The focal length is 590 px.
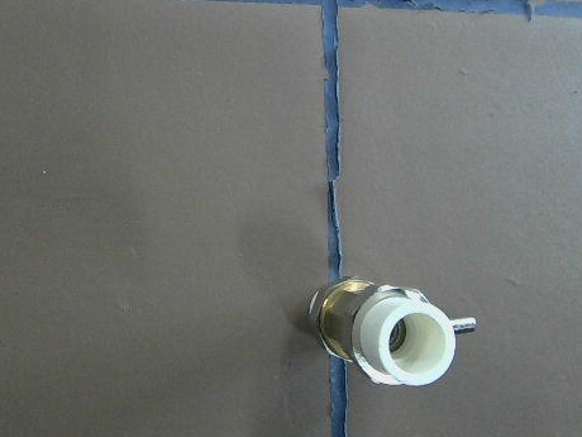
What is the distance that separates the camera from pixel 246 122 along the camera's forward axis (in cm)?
32.0

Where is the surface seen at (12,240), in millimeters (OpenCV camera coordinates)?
(-141, 11, 291)

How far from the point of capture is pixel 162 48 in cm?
31.1

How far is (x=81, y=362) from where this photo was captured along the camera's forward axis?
0.30 metres

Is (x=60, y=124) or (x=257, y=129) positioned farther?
(x=257, y=129)

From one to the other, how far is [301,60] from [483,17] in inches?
4.58

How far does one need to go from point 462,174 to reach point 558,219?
67 millimetres

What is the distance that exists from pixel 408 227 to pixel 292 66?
11.2 cm

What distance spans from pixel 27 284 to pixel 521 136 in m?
0.29

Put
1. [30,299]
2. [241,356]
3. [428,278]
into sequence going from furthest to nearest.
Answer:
[428,278] → [241,356] → [30,299]

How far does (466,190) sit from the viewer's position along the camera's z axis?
34.9 cm

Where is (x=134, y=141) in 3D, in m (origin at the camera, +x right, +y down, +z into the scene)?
(-0.083, -0.041, 0.307)

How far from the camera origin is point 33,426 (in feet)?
0.95

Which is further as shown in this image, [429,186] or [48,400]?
[429,186]

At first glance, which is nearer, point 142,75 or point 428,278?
point 142,75

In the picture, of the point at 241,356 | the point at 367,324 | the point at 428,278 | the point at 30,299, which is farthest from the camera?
the point at 428,278

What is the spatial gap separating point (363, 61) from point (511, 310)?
16.8 cm

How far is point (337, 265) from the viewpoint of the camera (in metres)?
0.33

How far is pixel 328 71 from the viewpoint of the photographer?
1.089 feet

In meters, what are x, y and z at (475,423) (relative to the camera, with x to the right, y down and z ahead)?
(0.104, 0.116, 0.344)

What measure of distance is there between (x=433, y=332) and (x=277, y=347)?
0.341ft

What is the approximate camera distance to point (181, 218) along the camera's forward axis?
31.1 centimetres

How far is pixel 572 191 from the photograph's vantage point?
0.36m
